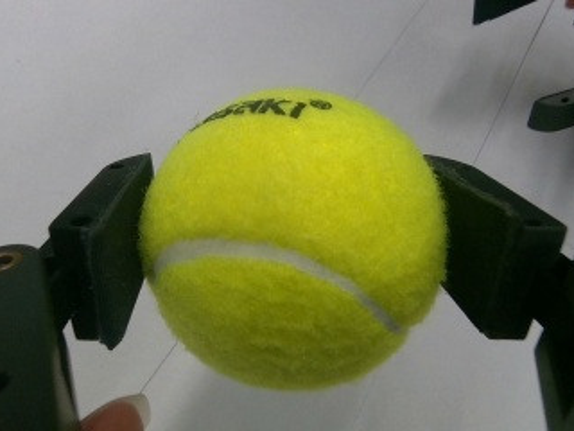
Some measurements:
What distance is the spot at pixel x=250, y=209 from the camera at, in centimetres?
7.2
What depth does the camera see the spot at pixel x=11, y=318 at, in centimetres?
5.7
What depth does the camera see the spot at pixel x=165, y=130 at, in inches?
9.3
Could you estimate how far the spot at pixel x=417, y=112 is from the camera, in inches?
11.4
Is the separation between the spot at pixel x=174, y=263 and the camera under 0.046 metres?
Nope
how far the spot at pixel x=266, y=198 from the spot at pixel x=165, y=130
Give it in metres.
0.186
